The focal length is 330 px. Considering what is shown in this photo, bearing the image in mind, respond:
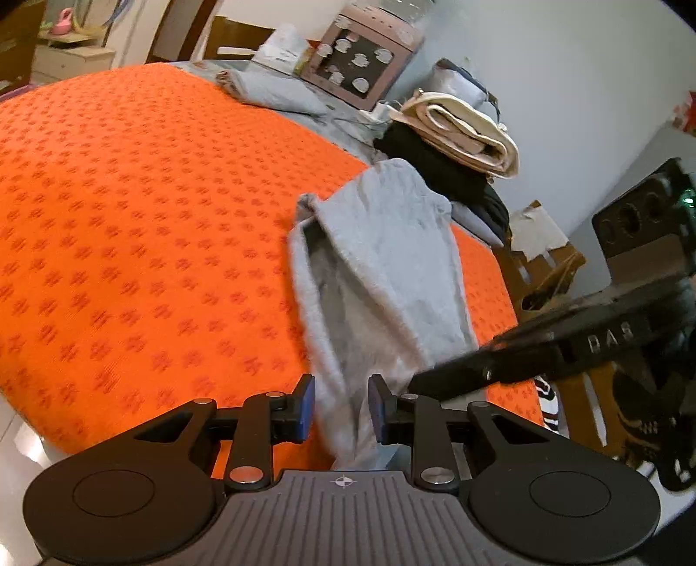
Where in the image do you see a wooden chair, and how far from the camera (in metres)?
(544,270), 0.973 metres

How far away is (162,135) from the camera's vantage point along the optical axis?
0.284m

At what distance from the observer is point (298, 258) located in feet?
0.773

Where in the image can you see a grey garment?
(383, 270)

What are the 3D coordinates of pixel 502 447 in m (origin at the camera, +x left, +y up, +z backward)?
(-0.038, -0.034, -0.065)

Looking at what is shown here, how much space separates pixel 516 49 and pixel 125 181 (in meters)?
1.320

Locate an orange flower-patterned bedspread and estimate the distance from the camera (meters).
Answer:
(131,218), 0.196 meters

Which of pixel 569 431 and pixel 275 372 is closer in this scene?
pixel 275 372

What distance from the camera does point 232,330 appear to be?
7.40 inches

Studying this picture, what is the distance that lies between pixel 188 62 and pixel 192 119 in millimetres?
361

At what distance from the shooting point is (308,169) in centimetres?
39.7

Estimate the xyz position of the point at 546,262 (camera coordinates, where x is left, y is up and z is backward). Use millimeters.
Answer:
(-716, 144, -988)

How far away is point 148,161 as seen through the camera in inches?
9.67

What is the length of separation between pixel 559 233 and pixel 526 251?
15.5 centimetres

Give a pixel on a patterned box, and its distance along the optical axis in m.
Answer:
(361, 74), 0.838 m

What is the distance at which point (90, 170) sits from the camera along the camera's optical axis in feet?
0.655

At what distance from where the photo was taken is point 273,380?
18.1 centimetres

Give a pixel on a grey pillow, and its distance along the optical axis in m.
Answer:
(274, 89), 0.503 m

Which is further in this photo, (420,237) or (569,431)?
(569,431)

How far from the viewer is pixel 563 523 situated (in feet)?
0.127

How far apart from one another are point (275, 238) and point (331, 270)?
0.058 metres

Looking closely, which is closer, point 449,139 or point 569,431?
point 449,139
